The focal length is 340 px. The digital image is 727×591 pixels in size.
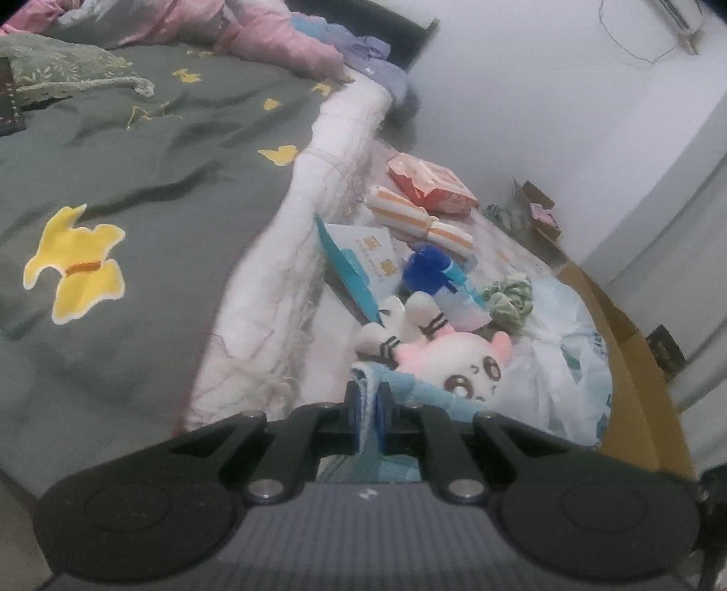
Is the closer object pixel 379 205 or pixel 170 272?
pixel 170 272

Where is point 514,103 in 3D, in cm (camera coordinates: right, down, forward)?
(82.9, -120.6, 155.7)

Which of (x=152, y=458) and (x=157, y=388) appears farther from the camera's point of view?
(x=157, y=388)

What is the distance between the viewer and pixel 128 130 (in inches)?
8.58

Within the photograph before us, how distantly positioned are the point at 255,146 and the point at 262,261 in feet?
0.57

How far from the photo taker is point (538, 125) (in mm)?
1609

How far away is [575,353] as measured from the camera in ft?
0.94

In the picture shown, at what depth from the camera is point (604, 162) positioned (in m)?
1.56

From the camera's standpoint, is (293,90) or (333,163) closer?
(333,163)

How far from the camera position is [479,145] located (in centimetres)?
176.5

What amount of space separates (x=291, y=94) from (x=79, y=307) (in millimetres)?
576

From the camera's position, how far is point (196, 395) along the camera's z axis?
13.2 cm

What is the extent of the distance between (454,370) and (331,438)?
0.514ft

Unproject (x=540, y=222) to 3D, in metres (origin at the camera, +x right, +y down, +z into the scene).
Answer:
(0.958, -0.508, 1.691)

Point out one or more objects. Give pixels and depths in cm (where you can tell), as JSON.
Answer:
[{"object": "grey butterfly cover", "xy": [136, 181], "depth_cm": 16.9}, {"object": "cardboard box", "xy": [644, 390], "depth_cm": 50.1}, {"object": "white plastic bag", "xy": [567, 363], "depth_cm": 28.4}, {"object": "blue bottle", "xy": [427, 268], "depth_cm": 26.8}, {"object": "light blue towel", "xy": [409, 390]}]

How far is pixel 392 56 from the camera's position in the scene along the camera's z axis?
1439 mm

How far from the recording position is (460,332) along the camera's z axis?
0.26 meters

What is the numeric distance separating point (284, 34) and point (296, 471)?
37.02 inches
